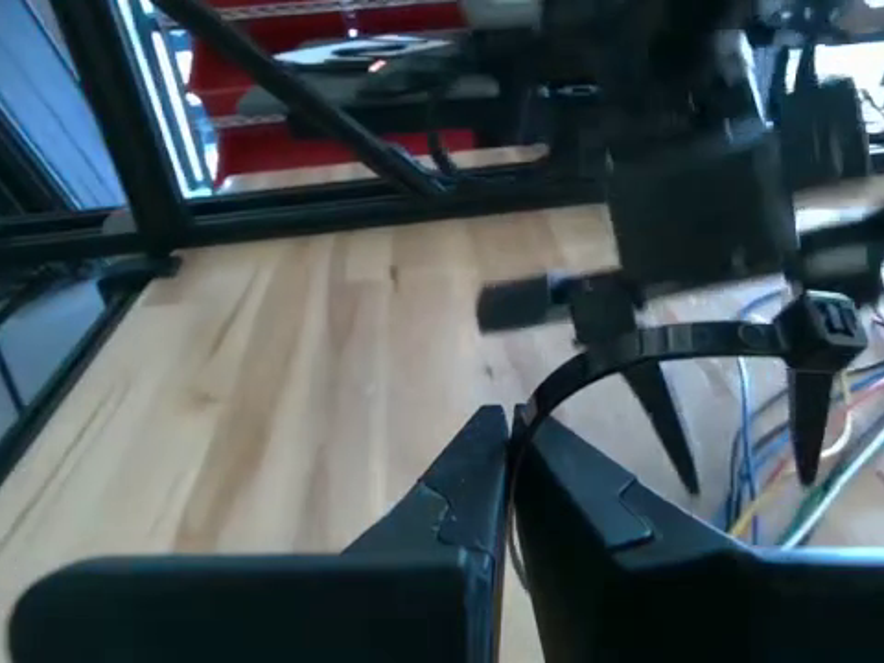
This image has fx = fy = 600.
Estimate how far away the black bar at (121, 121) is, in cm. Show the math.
Actual span ≈ 3.9 cm
Endpoints: (101, 129), (150, 111)
Span in the image = √((150 − 101)² + (129 − 111)²) = 52 px
Distance from the camera = focal length × actual span / span in the image = 600 × 3.9 / 52 = 45.0 cm
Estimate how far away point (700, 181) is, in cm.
16.4
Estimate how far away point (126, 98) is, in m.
0.433
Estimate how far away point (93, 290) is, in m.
0.453
